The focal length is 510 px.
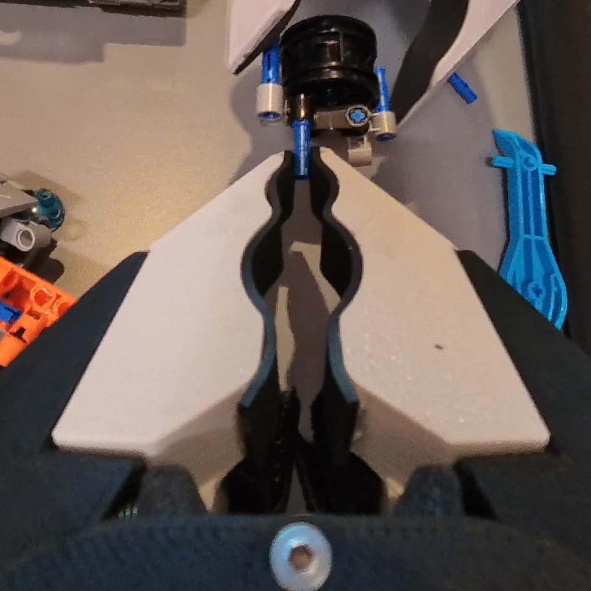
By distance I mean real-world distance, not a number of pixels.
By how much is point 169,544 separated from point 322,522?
1.5 cm

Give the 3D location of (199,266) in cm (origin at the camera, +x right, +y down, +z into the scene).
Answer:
(-1.7, -0.6, 9.2)

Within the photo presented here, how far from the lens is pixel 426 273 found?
0.09 meters

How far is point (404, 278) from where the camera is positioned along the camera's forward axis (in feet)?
0.29

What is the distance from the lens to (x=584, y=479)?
64mm

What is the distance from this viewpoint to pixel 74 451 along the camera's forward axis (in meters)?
0.07

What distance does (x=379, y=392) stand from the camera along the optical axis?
0.237 feet

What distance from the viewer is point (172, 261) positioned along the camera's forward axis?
93mm

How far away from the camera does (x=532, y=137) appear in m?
0.23

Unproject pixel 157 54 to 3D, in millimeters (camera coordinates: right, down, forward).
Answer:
(-59, -104, 203)

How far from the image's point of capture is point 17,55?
7.51 inches

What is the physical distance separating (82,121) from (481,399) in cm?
18.0

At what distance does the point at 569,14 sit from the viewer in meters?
0.22

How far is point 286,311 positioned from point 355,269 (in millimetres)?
98

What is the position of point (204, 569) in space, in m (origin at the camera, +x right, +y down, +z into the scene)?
(-0.009, 0.025, 0.054)
